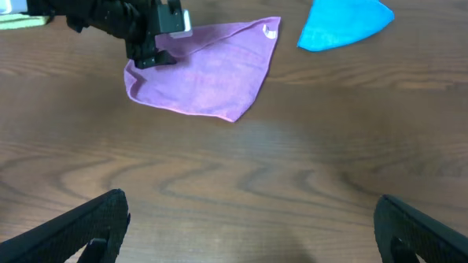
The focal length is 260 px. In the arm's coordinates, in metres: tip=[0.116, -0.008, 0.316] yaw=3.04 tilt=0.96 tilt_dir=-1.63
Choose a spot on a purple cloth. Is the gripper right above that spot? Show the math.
Purple cloth: at (207, 86)
Going straight down, the gripper lands at: (262, 255)
Gap right in the image ≈ -0.108 m
Gap up in the image ≈ 0.303 m
Image right, in the arm's axes = (cos(yaw), sin(yaw)) = (cos(3.04), sin(3.04)) = (-0.995, 0.101)
Image up, in the arm's axes = (-sin(yaw), cos(yaw)) = (-0.101, -0.995)
Move = gap right · image right + gap up · image up = -0.108 · (-0.995, 0.101) + 0.303 · (-0.101, -0.995) = (0.077, -0.312) m
New position = tip + move = (0.116, -0.008) + (0.077, -0.312) = (0.193, -0.320) m
Distance to move = √(0.077² + (-0.312)²) = 0.321 m
Lined up (within 0.02 m)? 0.321 ≥ 0.02, so no
